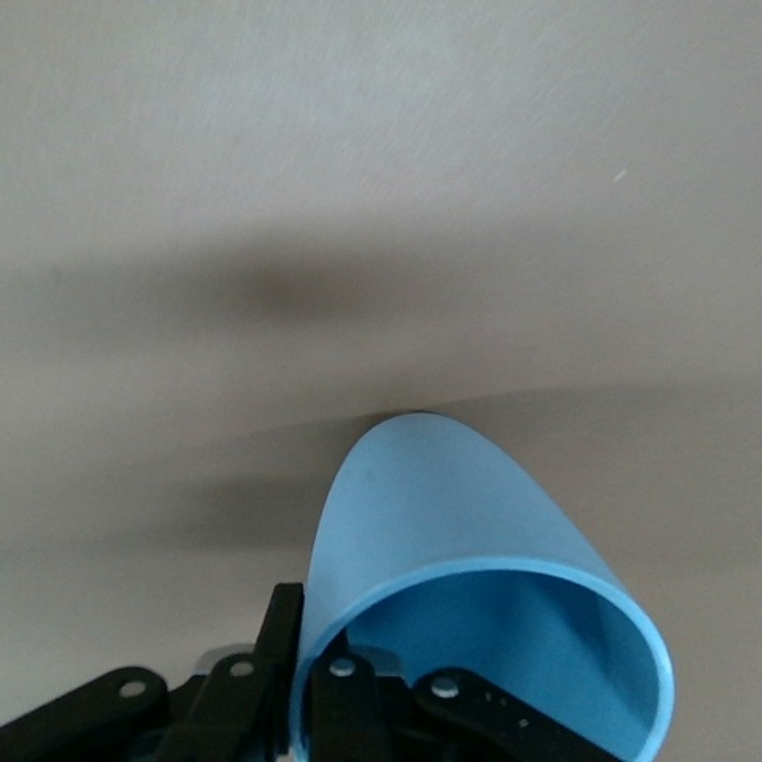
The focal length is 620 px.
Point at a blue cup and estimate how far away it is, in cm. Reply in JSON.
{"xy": [448, 564], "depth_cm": 11.2}
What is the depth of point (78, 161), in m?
0.187
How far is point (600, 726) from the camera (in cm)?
13.5
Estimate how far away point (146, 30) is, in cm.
17.5
